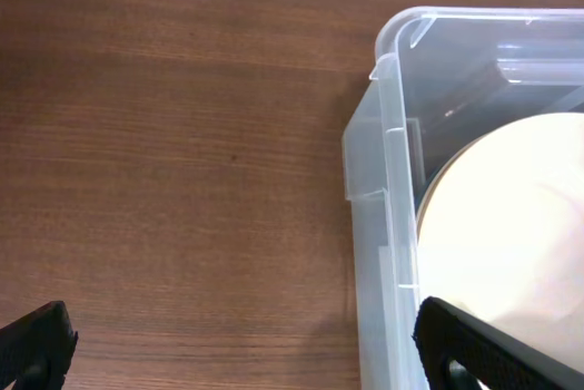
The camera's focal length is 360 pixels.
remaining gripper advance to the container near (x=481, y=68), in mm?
193 mm
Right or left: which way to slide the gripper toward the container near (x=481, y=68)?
Right
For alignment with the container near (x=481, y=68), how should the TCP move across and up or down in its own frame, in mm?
Right by 164 mm and up by 39 mm
